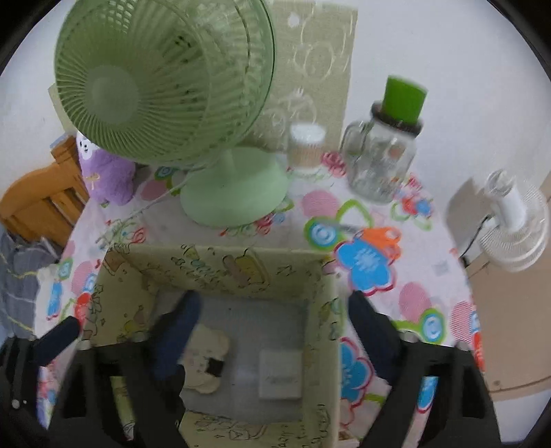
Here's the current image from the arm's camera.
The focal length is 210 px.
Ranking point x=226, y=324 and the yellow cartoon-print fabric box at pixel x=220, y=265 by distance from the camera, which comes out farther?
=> Point x=226, y=324.
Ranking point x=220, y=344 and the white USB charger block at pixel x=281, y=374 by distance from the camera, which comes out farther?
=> Point x=220, y=344.
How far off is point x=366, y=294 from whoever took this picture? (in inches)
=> 8.8 in.
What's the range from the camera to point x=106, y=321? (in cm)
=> 13.2 cm.
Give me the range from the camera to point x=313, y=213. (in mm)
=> 291 mm.
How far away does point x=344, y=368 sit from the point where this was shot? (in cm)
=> 17.9 cm.
